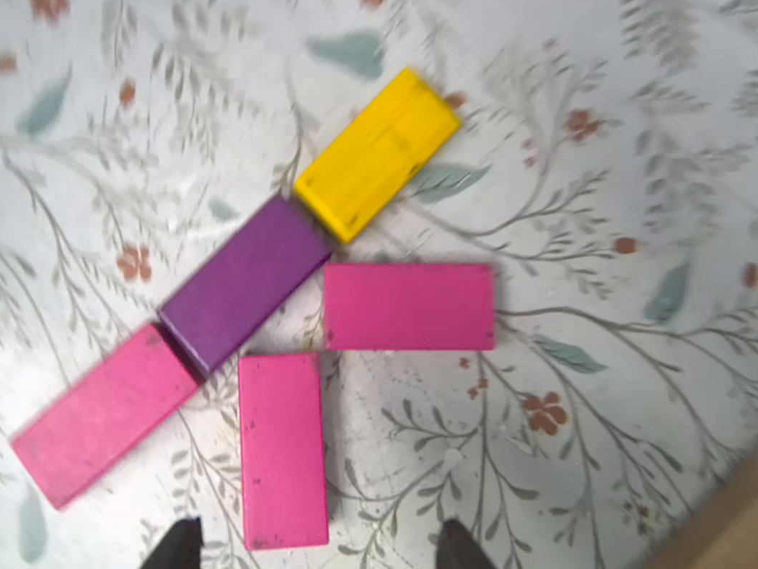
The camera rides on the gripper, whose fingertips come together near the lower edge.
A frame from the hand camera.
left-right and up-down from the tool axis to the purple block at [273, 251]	2 centimetres left; 2 centimetres up.
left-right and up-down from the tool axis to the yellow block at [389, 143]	2 centimetres right; 5 centimetres up.
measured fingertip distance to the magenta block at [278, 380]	8 centimetres.
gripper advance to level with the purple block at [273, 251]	9 centimetres.
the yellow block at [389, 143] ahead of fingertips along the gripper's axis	12 centimetres.
